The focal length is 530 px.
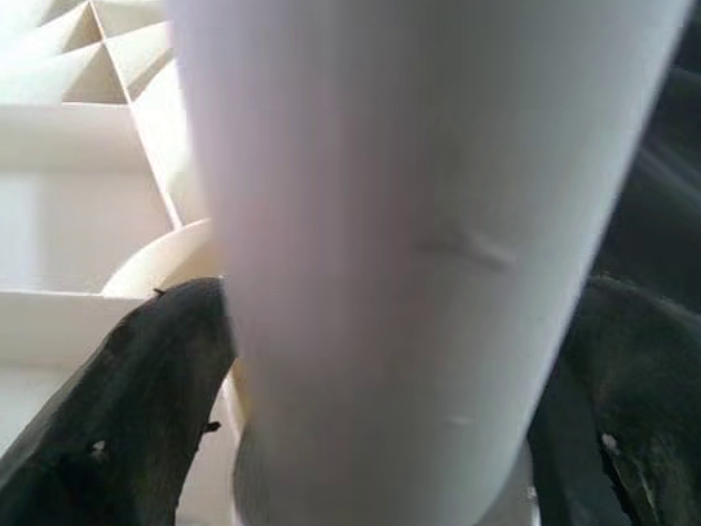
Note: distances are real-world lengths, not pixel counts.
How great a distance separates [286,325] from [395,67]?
3.3 cm

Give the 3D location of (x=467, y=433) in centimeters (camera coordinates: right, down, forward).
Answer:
(1.5, 2.2, 6.8)

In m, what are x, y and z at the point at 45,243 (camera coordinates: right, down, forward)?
(-0.115, -0.007, 0.198)

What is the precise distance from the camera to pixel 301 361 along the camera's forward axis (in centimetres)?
6.5

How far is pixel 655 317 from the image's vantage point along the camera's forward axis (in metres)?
0.071

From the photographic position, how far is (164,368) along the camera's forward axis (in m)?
0.069

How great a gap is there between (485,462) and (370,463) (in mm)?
17

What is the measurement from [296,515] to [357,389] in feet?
0.087

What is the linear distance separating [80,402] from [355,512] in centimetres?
3.7

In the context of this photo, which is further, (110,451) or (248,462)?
(248,462)

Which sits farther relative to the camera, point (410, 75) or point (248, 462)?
point (248, 462)

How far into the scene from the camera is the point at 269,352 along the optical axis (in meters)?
0.070

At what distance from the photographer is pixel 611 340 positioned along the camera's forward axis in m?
0.075

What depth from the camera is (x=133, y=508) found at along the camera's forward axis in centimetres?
6.5

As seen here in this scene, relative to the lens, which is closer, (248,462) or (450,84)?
(450,84)

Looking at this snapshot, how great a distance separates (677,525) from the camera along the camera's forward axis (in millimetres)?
66

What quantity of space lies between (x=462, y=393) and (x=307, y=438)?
21 mm

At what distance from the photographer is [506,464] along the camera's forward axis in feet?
0.254

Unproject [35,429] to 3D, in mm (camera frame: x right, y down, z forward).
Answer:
(-36, 19, 61)

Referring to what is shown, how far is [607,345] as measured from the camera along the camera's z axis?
7.6cm

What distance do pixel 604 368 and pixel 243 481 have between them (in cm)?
5.9
